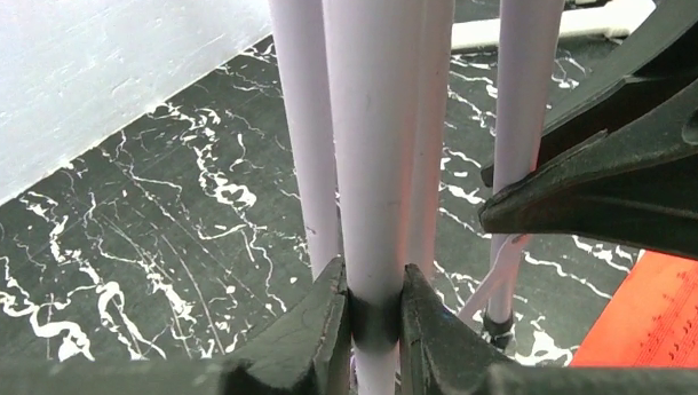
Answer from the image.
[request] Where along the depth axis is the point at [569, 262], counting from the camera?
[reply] 34.9 cm
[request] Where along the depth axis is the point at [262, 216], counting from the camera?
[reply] 42.7 cm
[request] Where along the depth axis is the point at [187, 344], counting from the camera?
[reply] 36.0 cm
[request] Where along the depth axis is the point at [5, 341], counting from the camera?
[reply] 38.8 cm
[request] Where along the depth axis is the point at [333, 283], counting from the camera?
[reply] 12.0 cm
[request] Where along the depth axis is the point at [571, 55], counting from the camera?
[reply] 50.1 cm
